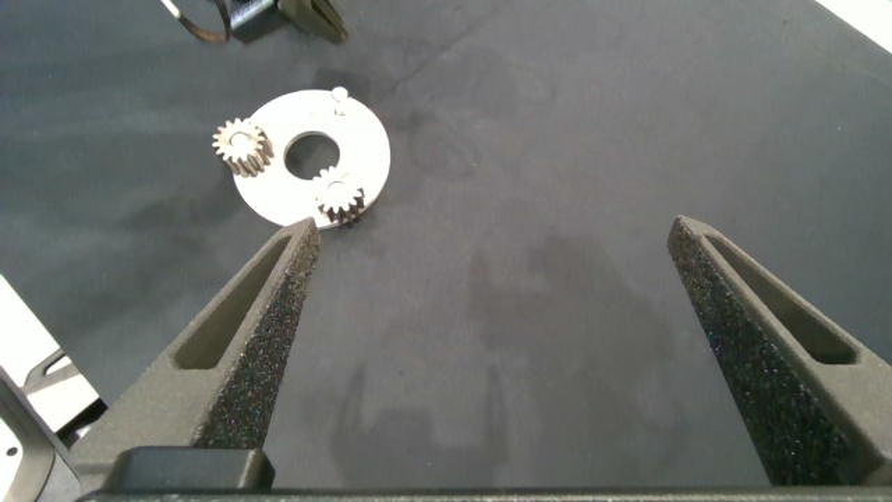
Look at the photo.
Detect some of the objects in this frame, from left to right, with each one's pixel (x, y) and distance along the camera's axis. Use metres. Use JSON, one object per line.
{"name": "white plastic gear", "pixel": [241, 145], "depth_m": 0.384}
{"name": "white round plate", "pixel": [278, 195], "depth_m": 0.392}
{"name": "white plastic gear", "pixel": [340, 200], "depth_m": 0.369}

